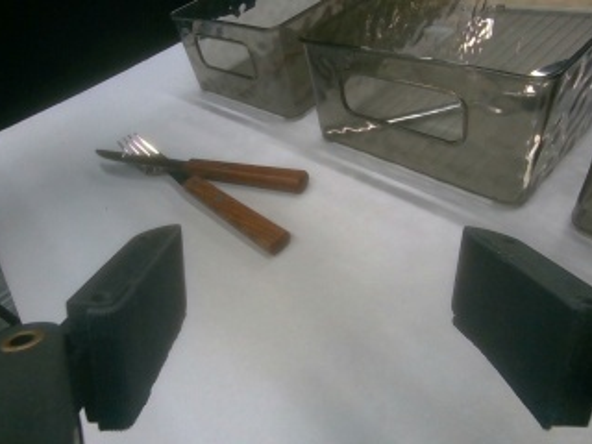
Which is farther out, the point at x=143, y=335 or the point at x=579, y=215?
It would be the point at x=579, y=215.
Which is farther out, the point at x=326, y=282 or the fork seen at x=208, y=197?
It would be the fork seen at x=208, y=197.
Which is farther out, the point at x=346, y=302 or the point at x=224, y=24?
It would be the point at x=224, y=24.
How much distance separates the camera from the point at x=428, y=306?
It's roughly 7.6 inches from the lens.
